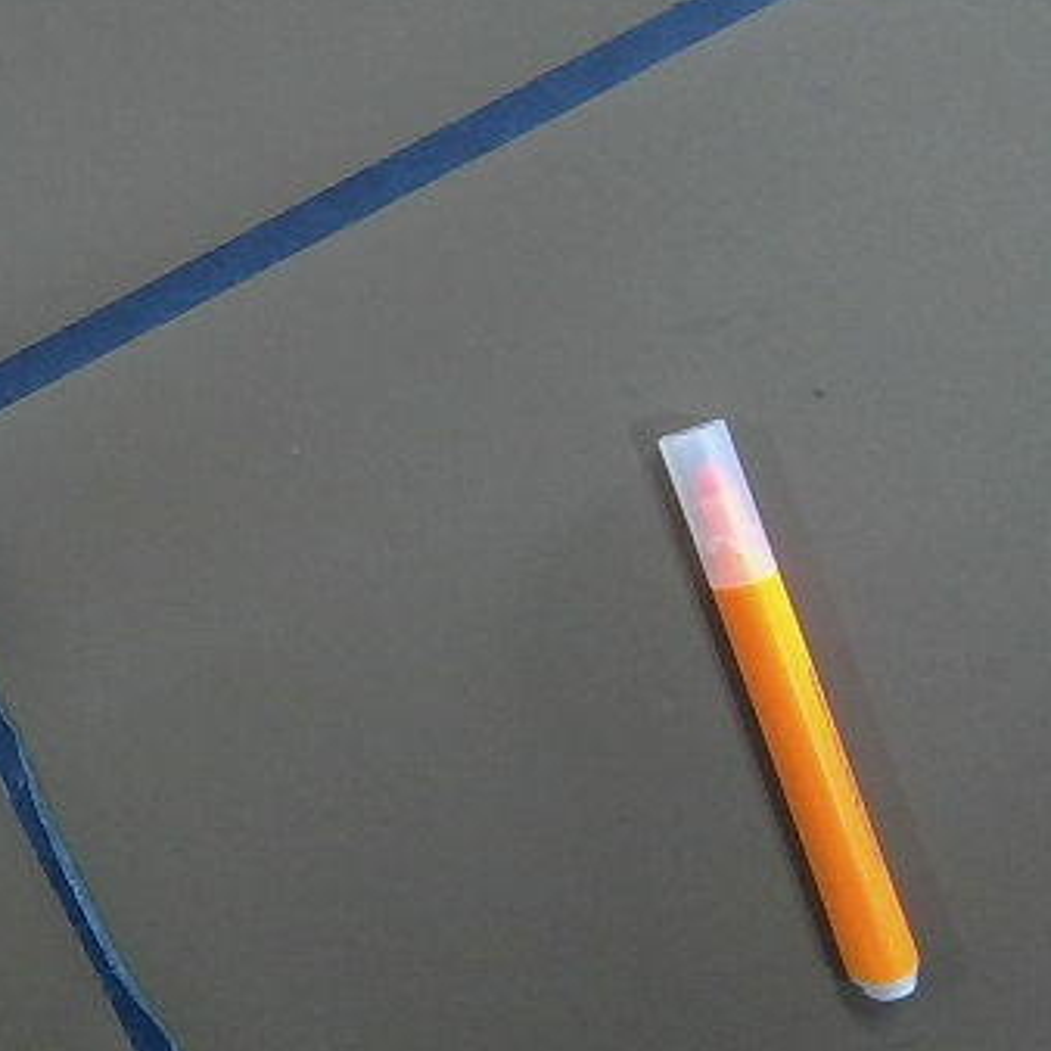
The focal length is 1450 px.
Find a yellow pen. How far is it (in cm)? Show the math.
Location: (803, 741)
Edges: (693, 430), (895, 999)
Span in pixels = sqrt((895 - 693)^2 + (999 - 430)^2) = 604 px
Real span: about 13.7 cm
Depth = focal length * real span / span in pixels = 1450 * 13.7 / 604 = 32.9 cm
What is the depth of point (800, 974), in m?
0.330
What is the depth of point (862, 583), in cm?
33.1
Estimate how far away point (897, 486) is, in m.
0.332
